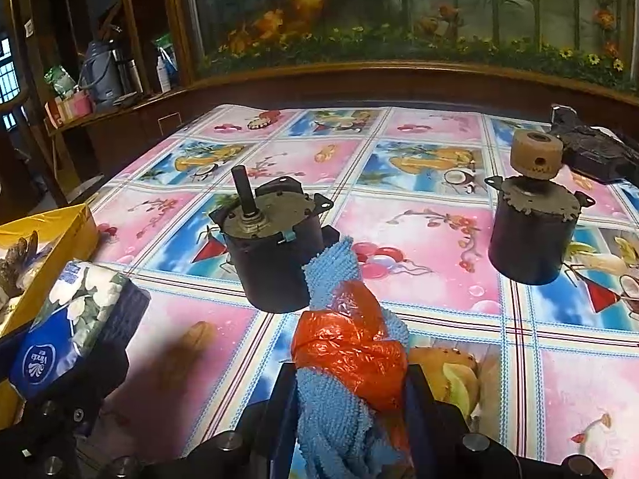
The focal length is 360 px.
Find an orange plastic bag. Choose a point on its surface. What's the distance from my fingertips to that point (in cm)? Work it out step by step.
Where the fingertips would meet: pixel (350, 378), depth ≈ 12.9 cm
Orange plastic bag: pixel (339, 341), depth ≈ 11.1 cm
Ahead = object depth - fingertip depth = 11.1 - 12.9 = -1.8 cm
Right of the fingertips ≈ -0.4 cm
Down from the fingertips ≈ -1.7 cm
Distance = √(ahead² + right² + down²) = √((-1.8)² + (-0.4)² + (-1.7)²) = 2.5 cm
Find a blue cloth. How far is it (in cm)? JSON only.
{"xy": [345, 449], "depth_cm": 9.2}
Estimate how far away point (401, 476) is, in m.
0.141
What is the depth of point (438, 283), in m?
0.230
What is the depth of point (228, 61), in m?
1.207
